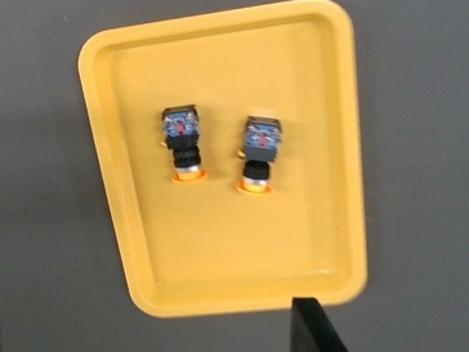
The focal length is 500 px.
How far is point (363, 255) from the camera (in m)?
0.542
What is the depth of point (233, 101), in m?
0.521
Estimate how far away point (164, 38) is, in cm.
49.5
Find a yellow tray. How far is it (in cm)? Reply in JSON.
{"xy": [206, 248], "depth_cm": 57.9}
